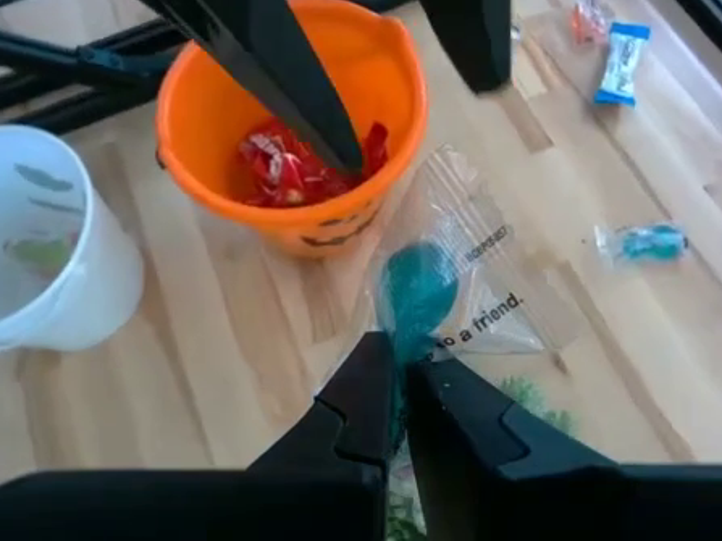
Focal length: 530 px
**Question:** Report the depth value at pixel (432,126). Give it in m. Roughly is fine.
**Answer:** 0.46 m or so.

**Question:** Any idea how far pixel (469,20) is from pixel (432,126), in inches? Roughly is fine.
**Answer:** About 14 in, straight-line.

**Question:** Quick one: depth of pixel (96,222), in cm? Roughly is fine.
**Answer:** 33 cm from the camera.

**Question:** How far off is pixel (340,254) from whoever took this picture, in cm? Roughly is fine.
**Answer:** The camera is 43 cm from pixel (340,254).

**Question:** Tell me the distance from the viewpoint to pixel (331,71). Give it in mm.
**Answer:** 392 mm, roughly.

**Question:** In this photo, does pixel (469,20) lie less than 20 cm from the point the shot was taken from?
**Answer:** Yes.

